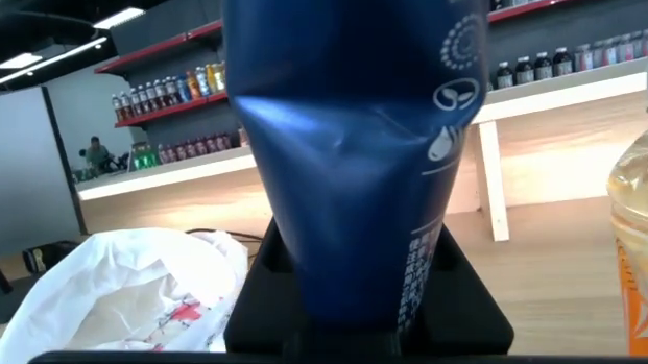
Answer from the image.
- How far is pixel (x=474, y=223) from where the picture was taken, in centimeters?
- It's 50.3 centimeters away.
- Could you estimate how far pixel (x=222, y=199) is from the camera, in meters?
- 0.669 meters from the camera.
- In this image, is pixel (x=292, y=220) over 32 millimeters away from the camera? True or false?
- True
